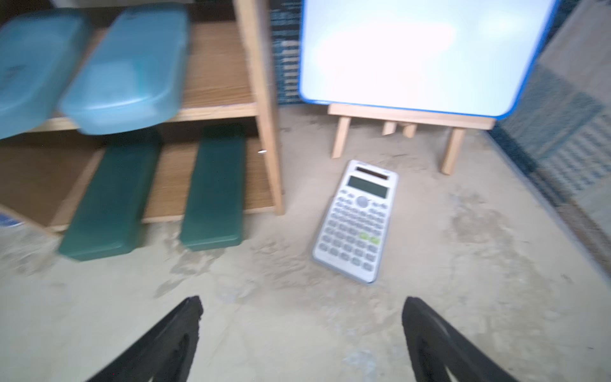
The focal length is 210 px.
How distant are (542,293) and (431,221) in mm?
134

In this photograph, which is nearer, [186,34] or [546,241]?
[186,34]

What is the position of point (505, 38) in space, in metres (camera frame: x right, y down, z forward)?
(0.254, -0.177, 0.267)

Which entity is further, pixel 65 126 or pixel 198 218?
pixel 198 218

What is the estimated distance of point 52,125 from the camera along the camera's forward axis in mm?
173

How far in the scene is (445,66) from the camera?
0.942 feet

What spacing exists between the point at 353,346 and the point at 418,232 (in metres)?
0.165

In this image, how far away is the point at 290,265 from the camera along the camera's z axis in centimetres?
27.8

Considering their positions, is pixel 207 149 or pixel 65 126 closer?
pixel 65 126

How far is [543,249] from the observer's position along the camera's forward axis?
286mm

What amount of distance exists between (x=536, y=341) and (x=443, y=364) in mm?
273

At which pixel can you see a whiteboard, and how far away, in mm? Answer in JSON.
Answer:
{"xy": [412, 53], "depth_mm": 287}

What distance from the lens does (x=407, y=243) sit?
0.959 ft

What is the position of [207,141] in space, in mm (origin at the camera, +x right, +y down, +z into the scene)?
(-155, -74, 352)

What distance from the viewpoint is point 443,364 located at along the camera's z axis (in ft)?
0.234

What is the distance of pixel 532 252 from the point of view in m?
0.283

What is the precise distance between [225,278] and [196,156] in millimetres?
179

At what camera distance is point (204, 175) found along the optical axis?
1.024ft

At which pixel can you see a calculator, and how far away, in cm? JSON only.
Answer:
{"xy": [357, 222], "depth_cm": 29.4}
